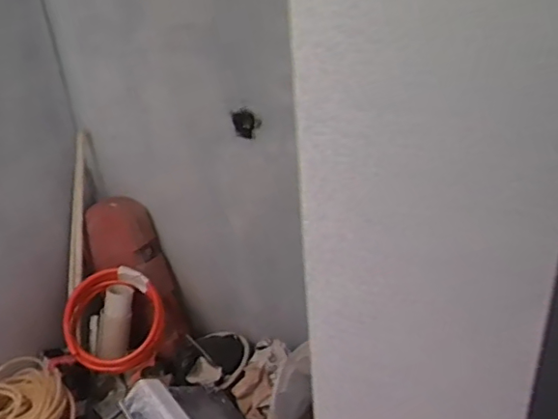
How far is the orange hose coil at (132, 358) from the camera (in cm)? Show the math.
Opposite edges: (113, 268), (113, 374)
Physical size ≈ 31.2 cm
Size in pixels = 374 - 268 = 106 px
Focal length ≈ 550 px
Distance from the camera = focal length × physical size / size in pixels = 550 × 31.2 / 106 = 161.9 cm
